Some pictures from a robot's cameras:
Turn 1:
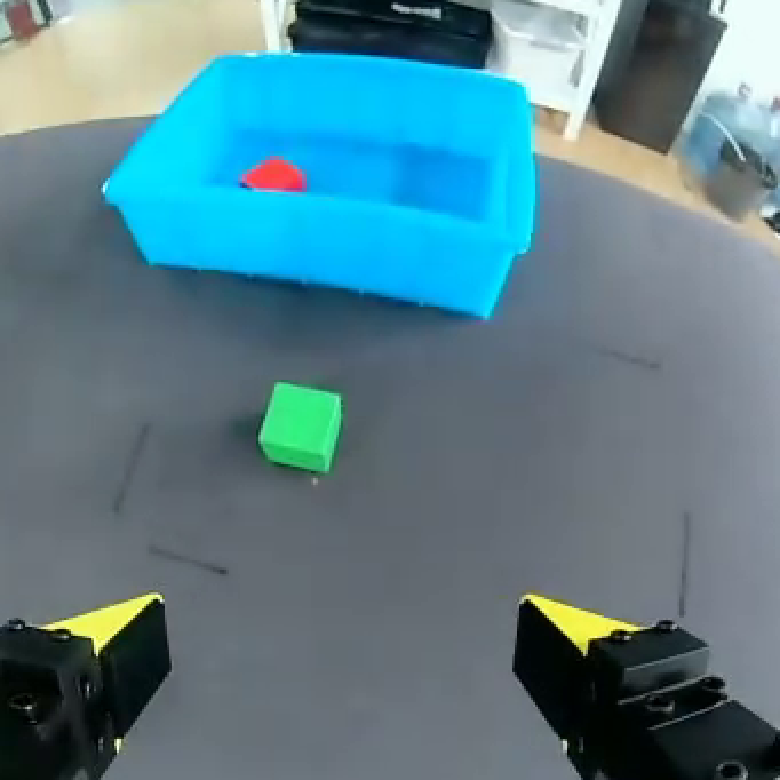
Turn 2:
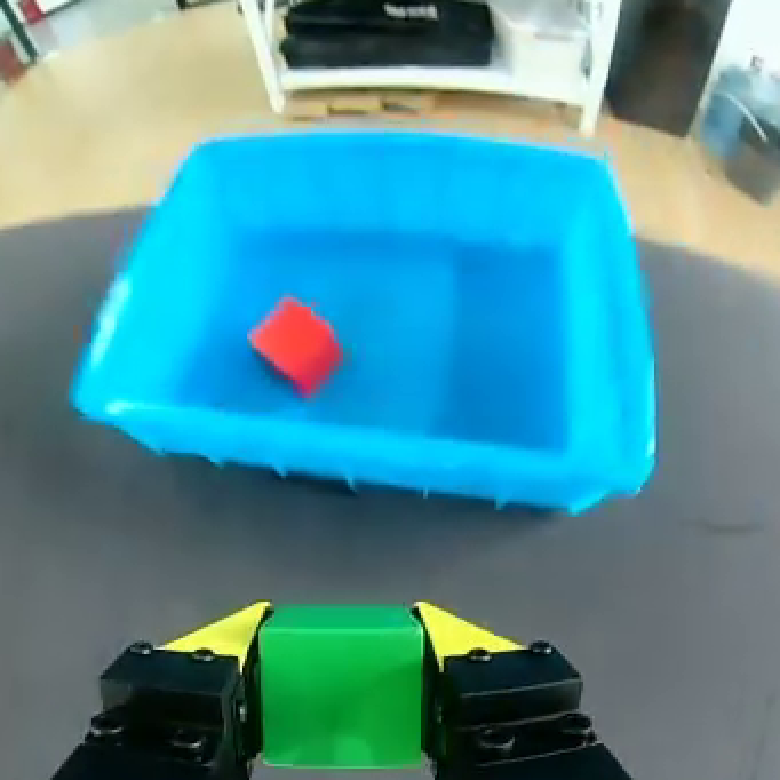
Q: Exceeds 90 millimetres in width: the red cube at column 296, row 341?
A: nope
